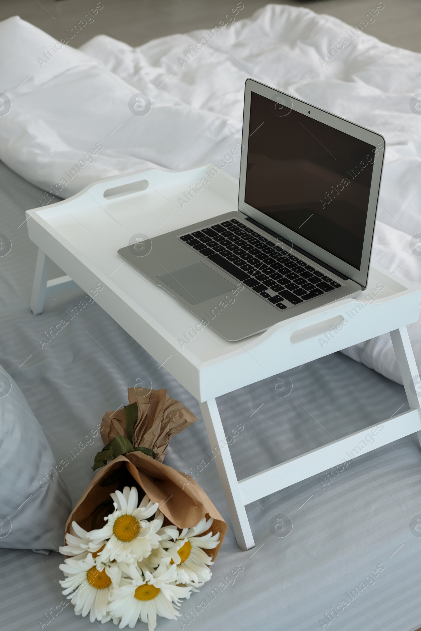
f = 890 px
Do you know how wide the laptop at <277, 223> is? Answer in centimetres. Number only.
32.0
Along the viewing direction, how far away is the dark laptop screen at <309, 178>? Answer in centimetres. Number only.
114.6
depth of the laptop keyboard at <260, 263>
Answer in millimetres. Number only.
1167
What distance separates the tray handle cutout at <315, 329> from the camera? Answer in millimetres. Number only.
1062
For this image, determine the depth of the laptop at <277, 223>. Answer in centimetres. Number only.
121.9
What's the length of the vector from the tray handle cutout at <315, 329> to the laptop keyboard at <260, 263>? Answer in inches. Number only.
5.8
